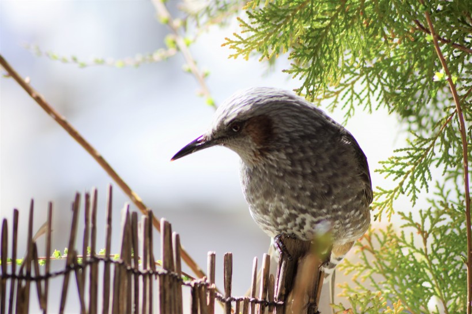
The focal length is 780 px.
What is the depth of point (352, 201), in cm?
54.8
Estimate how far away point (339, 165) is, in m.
0.543
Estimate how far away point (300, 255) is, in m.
0.513
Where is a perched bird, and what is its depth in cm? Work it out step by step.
Location: (294, 167)
Edge pixels: (227, 99), (361, 234)
Size in pixels = √((361 - 227)² + (234 - 99)²) = 190 px
True size ≈ 13.0 cm
Distance from the camera = focal length · true size / size in pixels = 780 · 13.0 / 190 = 53.4 cm
